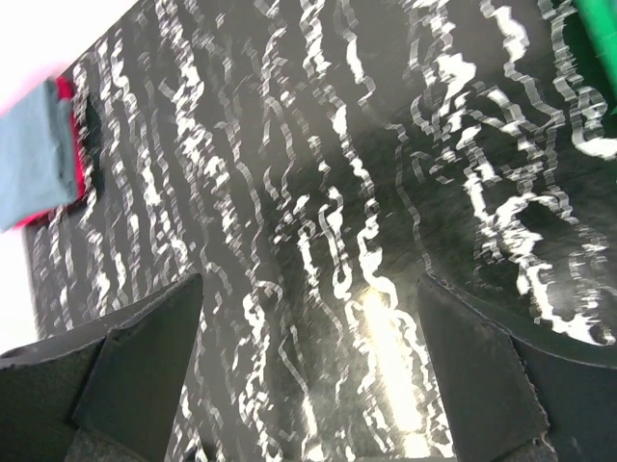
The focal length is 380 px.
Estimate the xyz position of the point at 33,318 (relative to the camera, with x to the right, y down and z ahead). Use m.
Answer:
(-0.555, 0.165, 0.742)

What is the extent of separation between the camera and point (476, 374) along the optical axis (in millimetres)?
97

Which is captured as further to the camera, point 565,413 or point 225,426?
point 225,426

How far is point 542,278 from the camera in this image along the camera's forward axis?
0.32 metres

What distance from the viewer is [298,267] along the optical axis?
44.1 cm

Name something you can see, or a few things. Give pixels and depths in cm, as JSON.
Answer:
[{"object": "tray", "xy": [597, 29], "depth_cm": 29.4}]

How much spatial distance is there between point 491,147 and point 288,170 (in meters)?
0.22

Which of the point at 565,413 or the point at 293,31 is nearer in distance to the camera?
the point at 565,413

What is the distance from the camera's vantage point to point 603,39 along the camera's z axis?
28.9 cm

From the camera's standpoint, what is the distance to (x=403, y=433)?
1.238 ft

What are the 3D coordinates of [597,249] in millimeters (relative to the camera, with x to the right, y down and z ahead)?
(231, 12, 302)

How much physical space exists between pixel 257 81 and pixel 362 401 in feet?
1.31

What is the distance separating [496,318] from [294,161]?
37.1cm

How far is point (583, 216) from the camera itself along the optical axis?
30.7cm

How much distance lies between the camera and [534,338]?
0.276ft

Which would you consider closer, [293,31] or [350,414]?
[350,414]

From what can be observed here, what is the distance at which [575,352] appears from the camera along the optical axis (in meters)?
0.07

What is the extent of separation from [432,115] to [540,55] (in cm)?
9.9
